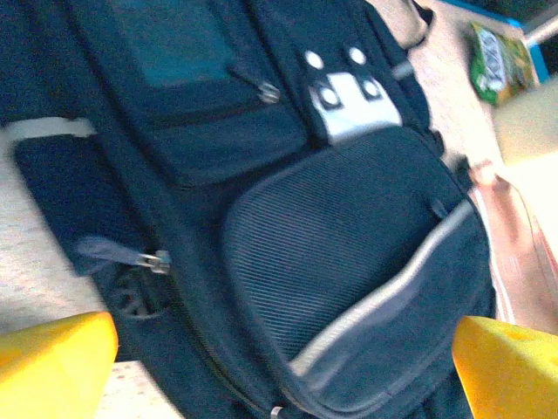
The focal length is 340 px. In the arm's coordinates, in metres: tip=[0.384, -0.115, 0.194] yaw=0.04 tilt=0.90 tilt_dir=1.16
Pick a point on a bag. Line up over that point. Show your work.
Bag: pixel (340, 236)
Where the gripper would land: (192, 325)
Offset right in the picture ~ 0.091 m
Offset up in the picture ~ 0.055 m
Picture right, in the arm's axes = (cos(yaw), sin(yaw)) = (cos(0.04), sin(0.04)) = (0.999, 0.040)
Picture up, in the arm's axes = (-sin(yaw), cos(yaw)) = (-0.040, 0.999)
Move = offset right * picture right + offset up * picture up = 0.091 * (0.999, 0.040) + 0.055 * (-0.040, 0.999) = (0.089, 0.059) m
New position = tip + move = (0.384, -0.115) + (0.089, 0.059) = (0.473, -0.056) m
Distance to move = sqrt(0.089**2 + 0.059**2) = 0.107 m
Already lined up (within 0.02 m)? 0.107 >= 0.02, so no
